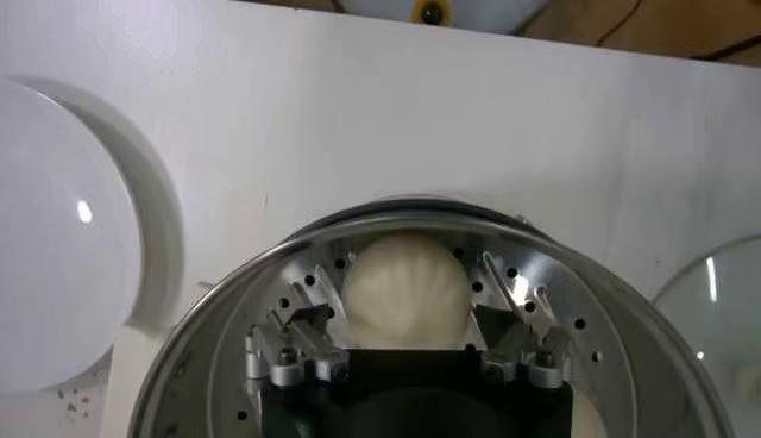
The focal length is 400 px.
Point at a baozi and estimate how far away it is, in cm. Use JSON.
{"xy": [404, 289], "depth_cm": 20.4}
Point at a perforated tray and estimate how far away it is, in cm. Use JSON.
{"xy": [593, 356], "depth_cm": 25.0}
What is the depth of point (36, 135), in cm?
39.2
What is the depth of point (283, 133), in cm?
39.2
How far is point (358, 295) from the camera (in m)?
0.213
